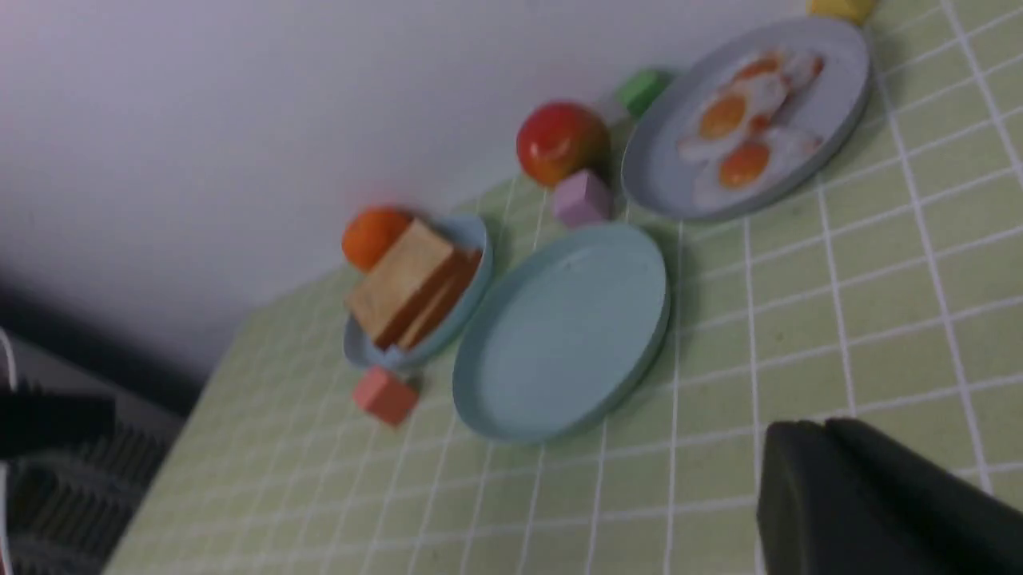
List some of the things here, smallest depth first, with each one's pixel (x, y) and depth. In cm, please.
1. fried egg: [761, 161], 47.8 cm
2. fried egg: [746, 107], 50.8 cm
3. light blue plate: [562, 339], 51.9 cm
4. fried egg: [772, 61], 53.1 cm
5. pink cube: [581, 199], 54.9 cm
6. gray plate: [653, 176], 55.5 cm
7. red apple: [559, 140], 57.2 cm
8. pink cube: [379, 393], 57.8 cm
9. green cube: [636, 95], 58.5 cm
10. bread slice: [444, 299], 63.5 cm
11. bread slice: [396, 291], 65.9 cm
12. light blue plate: [467, 232], 68.9 cm
13. orange fruit: [367, 239], 75.9 cm

